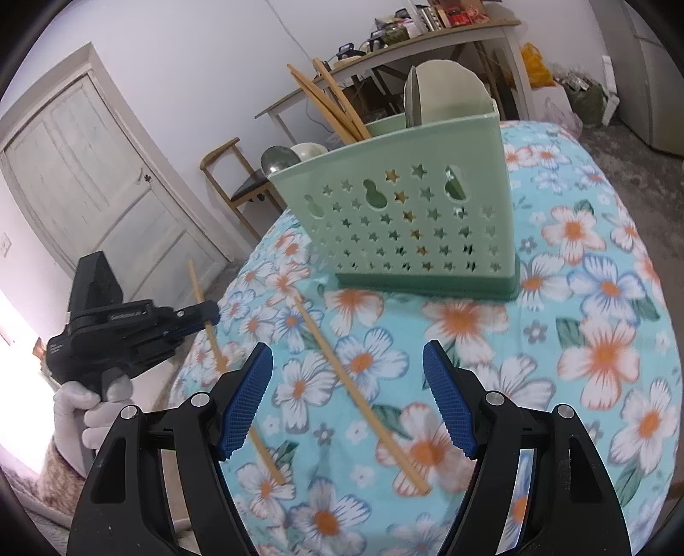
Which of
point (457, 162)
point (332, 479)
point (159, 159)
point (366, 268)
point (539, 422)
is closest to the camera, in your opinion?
point (539, 422)

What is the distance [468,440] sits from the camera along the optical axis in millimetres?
62

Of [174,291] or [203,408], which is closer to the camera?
[203,408]

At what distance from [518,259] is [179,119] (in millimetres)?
1745

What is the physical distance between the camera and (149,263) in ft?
4.266

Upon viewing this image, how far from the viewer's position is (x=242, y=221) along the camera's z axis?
142.2cm

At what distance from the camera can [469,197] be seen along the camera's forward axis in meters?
0.139

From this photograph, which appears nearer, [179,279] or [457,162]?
[457,162]

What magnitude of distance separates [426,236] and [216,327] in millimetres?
307

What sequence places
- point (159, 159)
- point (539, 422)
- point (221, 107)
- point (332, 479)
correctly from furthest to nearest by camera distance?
point (221, 107) > point (159, 159) > point (332, 479) > point (539, 422)

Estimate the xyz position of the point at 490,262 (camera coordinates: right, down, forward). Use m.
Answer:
(0.101, -0.014, 0.169)

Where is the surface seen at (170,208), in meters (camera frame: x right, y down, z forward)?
(-1.151, -0.468, 1.364)

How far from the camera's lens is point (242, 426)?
0.250ft

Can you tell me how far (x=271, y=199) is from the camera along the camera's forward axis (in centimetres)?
171.0

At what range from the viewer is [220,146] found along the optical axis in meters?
1.351

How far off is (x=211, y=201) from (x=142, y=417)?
1611 mm

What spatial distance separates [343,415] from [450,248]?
0.479 feet

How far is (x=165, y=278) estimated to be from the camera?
1.396 metres

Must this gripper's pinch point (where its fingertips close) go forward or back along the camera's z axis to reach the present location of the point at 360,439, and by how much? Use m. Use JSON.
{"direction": "forward", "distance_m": 0.032}

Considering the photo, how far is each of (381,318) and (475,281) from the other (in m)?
0.084

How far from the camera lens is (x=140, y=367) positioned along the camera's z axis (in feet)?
0.647

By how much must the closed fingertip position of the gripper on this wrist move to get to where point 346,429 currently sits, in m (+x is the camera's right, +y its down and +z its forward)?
(-0.003, 0.071, 0.042)

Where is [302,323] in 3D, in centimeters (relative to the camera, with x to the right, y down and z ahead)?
(-4.8, 4.2, 26.3)

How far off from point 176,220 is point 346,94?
1380 mm

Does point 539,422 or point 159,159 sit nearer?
point 539,422

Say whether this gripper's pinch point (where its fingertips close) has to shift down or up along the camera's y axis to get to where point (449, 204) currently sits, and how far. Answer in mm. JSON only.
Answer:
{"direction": "up", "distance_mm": 84}

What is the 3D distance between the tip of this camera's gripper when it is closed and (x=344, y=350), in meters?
0.094
